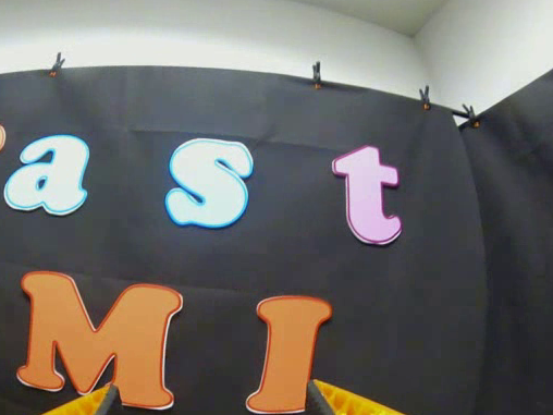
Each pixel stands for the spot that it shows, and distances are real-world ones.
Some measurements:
Pixel [54, 70] and pixel [75, 354] sit about 0.88 m from each other.
The Euclidean distance from pixel [130, 249] to pixel [121, 376] measures 0.30 m.
From the lens, pixel [75, 354] is about 0.56 m away.
Pixel [130, 249] lies at roughly 0.67 m from the camera.
The depth of pixel [54, 70] is 0.82 m.
Measured from the camera, pixel [418, 391] is 0.66 m away.
